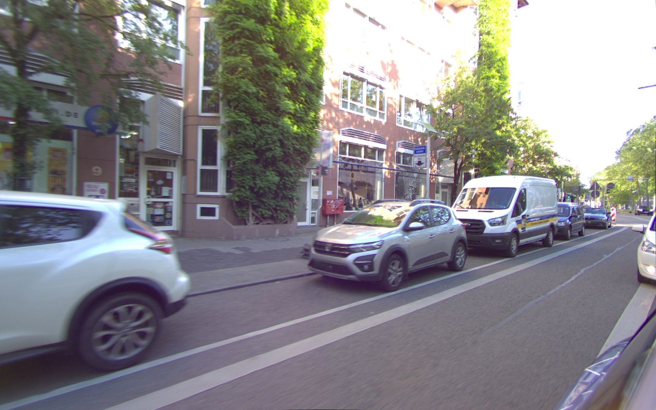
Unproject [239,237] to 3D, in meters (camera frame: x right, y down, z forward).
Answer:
(-2.92, 1.21, 11.79)

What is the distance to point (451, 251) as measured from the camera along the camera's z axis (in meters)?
7.29

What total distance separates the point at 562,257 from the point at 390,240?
22.0ft

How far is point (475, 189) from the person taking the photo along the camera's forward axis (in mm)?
11801

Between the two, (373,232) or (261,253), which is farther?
(261,253)

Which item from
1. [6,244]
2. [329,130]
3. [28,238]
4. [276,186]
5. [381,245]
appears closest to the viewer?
[6,244]

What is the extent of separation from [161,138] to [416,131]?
1651cm

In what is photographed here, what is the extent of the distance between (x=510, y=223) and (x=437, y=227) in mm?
3846

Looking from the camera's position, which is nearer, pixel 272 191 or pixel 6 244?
pixel 6 244

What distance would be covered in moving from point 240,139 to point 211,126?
50.1 inches

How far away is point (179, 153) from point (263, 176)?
3.04 metres

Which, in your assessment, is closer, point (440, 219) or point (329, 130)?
point (440, 219)

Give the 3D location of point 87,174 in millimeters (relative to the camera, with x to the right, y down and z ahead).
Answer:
(-7183, -794, 10329)

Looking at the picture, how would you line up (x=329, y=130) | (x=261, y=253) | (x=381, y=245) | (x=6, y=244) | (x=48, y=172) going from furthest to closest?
1. (x=329, y=130)
2. (x=48, y=172)
3. (x=261, y=253)
4. (x=381, y=245)
5. (x=6, y=244)

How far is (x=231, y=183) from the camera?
1193 cm

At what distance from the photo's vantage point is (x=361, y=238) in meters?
5.65

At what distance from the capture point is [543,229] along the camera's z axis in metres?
11.2

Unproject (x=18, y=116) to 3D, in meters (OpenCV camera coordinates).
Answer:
(-6.55, -1.74, 7.28)

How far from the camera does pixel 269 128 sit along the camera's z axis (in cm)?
1159

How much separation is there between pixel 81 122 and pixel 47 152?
1912 mm

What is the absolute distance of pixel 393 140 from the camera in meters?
20.7

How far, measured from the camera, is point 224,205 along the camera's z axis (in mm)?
11780

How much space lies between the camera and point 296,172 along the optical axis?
13264mm
